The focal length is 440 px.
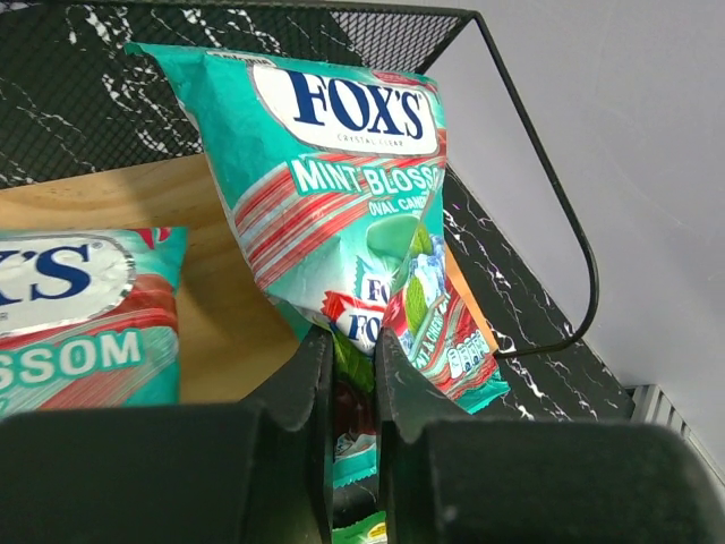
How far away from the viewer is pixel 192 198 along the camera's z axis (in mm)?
188

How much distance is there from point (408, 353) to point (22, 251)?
4.87 inches

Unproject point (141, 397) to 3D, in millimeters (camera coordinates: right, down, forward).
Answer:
(-58, 31, 114)

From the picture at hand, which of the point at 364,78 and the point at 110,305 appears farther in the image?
the point at 364,78

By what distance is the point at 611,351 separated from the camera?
0.628 metres

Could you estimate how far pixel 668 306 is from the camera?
1.745ft

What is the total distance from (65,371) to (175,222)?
85mm

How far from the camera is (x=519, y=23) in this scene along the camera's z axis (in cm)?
45.0

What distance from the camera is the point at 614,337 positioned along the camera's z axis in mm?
606

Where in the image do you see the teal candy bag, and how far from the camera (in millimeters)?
(340, 192), 129 millimeters

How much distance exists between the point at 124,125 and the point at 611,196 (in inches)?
19.47

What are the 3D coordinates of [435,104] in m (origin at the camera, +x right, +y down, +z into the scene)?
(0.027, -0.065, 0.166)

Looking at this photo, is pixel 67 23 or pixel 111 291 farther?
pixel 67 23

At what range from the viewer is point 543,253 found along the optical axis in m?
0.569

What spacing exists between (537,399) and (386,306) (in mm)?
432

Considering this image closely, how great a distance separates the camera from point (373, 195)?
0.137 meters

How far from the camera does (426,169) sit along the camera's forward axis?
0.511 ft

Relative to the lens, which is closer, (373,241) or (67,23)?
(373,241)
